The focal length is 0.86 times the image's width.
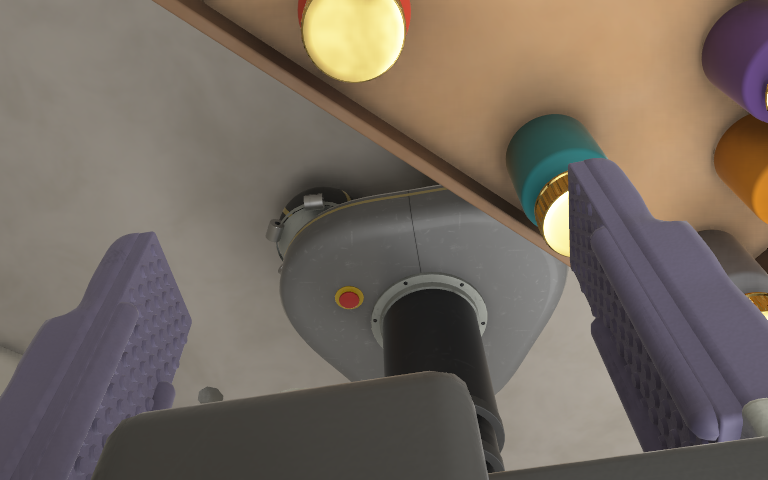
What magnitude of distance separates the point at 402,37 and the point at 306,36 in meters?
0.04

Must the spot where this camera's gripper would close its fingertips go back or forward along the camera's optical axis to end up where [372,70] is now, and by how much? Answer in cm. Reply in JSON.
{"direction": "forward", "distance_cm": 15.1}

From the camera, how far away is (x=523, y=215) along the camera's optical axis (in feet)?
1.47

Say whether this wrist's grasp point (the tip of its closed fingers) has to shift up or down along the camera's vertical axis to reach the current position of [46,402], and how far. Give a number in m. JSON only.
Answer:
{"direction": "down", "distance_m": 0.025}

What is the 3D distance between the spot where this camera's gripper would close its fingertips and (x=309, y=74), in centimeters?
25.8

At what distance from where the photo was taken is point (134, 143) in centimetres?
122.3

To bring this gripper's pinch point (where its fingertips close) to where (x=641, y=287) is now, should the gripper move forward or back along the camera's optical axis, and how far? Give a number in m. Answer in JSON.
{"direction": "back", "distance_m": 0.049}

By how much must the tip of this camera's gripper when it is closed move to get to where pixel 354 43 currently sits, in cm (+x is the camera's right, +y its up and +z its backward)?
(-1.0, 9.1, -14.4)

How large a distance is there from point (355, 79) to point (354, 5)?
0.03 m

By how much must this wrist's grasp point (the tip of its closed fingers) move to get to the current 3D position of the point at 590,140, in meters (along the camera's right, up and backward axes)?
(0.124, 0.060, -0.229)

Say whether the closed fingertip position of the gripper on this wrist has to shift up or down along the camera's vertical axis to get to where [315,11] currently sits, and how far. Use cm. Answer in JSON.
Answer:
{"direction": "up", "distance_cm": 10.3}

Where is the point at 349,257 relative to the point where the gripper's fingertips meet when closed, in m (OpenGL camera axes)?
(-0.051, -0.026, -0.901)

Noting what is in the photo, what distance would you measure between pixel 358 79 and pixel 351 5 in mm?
34

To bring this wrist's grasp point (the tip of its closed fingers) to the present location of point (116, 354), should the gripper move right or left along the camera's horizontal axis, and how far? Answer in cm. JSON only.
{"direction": "left", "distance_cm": 4.5}

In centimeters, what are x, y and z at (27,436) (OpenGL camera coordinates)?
(-5.5, -3.0, -10.2)

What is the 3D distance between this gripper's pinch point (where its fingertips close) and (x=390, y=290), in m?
0.93

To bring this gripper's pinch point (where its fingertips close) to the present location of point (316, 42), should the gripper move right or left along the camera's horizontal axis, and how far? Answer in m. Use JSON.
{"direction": "left", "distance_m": 0.027}

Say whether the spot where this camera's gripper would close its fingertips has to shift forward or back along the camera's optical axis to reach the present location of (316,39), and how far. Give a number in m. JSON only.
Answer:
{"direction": "forward", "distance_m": 0.142}

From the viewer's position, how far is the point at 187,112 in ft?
3.92

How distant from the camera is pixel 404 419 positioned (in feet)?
0.17
